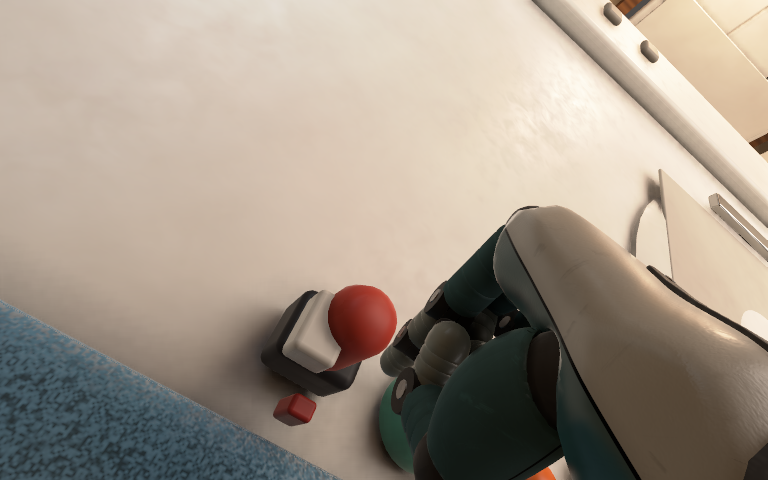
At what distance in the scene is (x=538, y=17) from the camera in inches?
34.83

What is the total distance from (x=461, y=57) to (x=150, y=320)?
56.7 cm

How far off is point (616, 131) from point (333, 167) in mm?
685

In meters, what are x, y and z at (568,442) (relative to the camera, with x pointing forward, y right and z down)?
(0.079, 0.035, 0.038)

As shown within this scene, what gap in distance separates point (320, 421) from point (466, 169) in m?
0.35

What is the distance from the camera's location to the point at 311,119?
1.421 feet

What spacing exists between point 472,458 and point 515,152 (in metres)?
0.57

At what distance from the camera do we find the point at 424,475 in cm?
11.3

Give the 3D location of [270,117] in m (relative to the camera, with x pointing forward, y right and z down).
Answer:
(0.407, -0.110, -0.119)

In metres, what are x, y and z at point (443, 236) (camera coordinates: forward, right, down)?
(0.462, 0.065, -0.004)

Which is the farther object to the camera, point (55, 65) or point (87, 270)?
point (55, 65)

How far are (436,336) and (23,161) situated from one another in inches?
12.08

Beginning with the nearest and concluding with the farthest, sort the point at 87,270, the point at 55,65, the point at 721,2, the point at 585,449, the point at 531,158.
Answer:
1. the point at 585,449
2. the point at 87,270
3. the point at 55,65
4. the point at 531,158
5. the point at 721,2

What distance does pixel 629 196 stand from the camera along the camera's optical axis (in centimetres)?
75.0

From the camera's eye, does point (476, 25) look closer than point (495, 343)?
No

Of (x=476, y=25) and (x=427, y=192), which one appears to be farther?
(x=476, y=25)

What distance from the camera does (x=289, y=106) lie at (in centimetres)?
42.5

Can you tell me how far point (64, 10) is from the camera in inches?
13.51

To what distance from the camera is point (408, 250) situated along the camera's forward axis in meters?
0.43

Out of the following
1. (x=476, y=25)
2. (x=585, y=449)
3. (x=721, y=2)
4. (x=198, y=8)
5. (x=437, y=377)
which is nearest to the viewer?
(x=585, y=449)

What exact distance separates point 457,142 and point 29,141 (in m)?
0.43

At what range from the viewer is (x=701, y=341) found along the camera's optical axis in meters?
0.07

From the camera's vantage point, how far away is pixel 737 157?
3.442 feet
